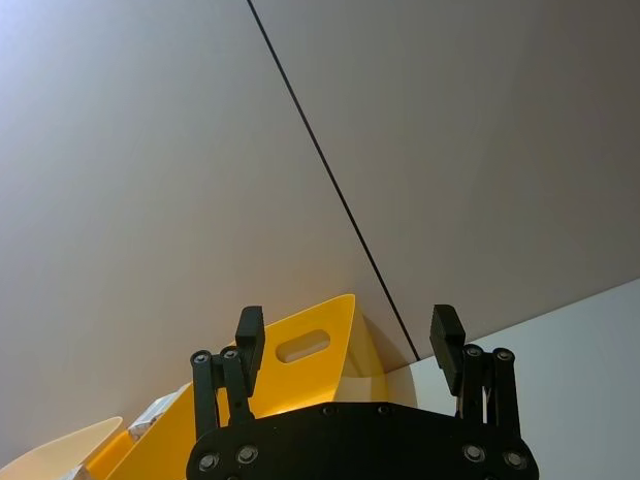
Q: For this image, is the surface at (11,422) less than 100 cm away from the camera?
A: Yep.
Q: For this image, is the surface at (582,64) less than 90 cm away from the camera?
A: Yep.
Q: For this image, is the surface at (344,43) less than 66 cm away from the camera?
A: Yep.
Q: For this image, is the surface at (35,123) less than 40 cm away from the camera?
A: Nope.
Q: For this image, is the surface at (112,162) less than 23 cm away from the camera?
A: Nope.
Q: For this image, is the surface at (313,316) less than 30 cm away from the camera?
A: Nope.
